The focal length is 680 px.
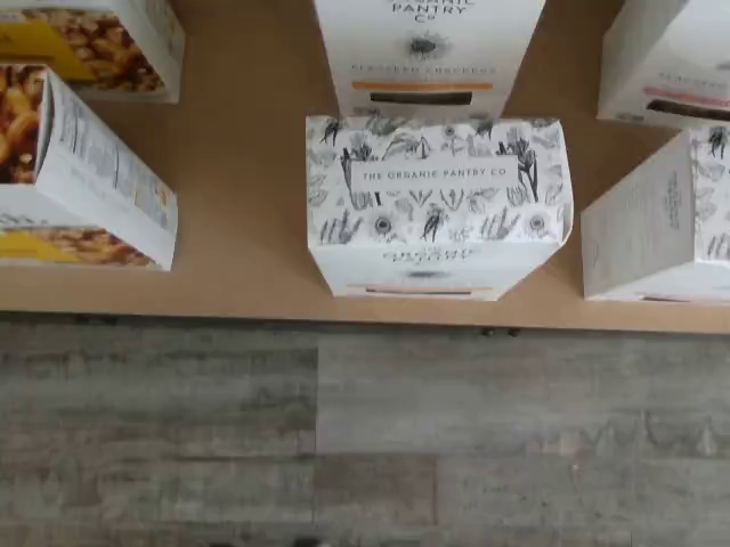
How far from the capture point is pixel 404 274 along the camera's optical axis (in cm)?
38.2

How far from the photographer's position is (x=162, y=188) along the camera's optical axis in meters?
0.474

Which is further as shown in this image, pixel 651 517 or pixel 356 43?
pixel 651 517

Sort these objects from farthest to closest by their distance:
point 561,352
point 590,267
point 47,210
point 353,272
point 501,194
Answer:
1. point 561,352
2. point 590,267
3. point 353,272
4. point 47,210
5. point 501,194

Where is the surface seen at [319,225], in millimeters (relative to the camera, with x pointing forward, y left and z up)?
(320, 26, 28)

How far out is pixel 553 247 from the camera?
33.1 centimetres

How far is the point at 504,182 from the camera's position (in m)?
0.316

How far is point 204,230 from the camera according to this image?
50.7 centimetres

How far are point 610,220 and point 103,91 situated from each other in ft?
1.202

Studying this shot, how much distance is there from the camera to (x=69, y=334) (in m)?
0.572

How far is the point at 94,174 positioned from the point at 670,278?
30.9cm

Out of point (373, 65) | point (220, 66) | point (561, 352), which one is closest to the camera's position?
point (373, 65)

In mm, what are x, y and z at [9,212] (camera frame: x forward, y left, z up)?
(341, 180, 36)

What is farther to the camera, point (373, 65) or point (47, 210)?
point (373, 65)

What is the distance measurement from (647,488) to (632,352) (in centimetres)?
10.6

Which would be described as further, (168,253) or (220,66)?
(220,66)

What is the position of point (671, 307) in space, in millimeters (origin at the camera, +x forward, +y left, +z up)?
(487, -209, -15)

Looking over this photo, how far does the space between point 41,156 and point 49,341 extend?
306 millimetres

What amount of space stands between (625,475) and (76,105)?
46.5cm

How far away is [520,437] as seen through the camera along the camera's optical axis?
0.552 meters

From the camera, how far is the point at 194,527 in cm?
54.5

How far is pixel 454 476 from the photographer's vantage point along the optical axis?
0.548m

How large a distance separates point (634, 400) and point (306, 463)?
26.8 cm
